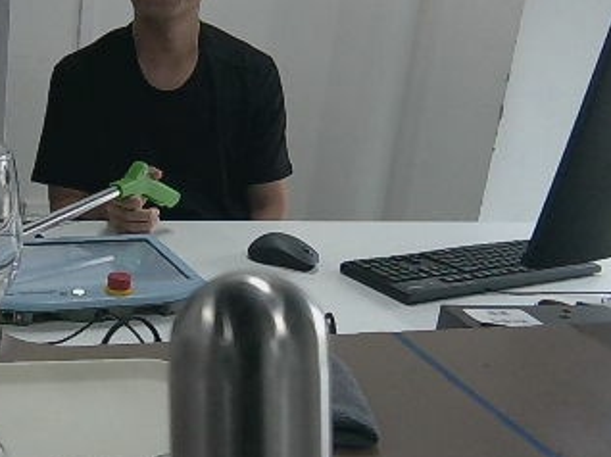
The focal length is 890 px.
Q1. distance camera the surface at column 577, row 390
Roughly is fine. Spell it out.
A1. seventy-nine centimetres

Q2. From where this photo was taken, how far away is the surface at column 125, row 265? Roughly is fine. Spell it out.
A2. one hundred fifteen centimetres

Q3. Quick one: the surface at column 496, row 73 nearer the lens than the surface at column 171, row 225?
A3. nope

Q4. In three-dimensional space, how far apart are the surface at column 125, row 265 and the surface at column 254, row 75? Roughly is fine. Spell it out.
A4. sixty-seven centimetres

